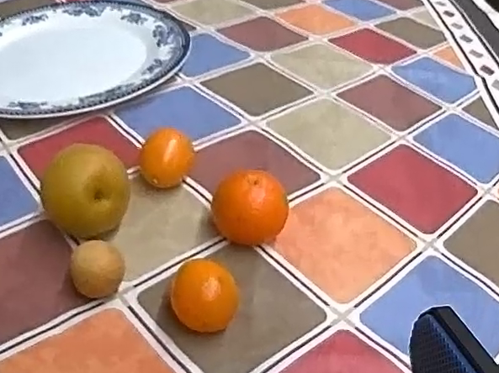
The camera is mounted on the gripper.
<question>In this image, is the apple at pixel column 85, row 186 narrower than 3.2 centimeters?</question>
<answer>nope</answer>
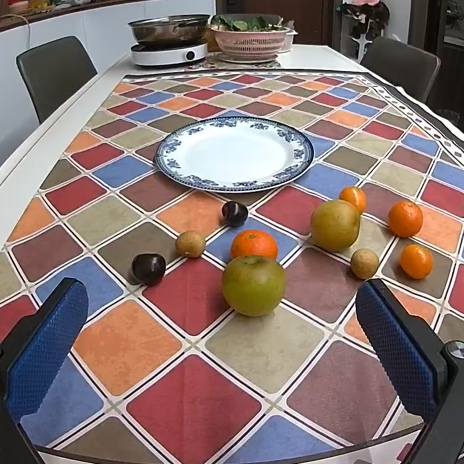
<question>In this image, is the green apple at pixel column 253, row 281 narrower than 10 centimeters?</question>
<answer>yep</answer>
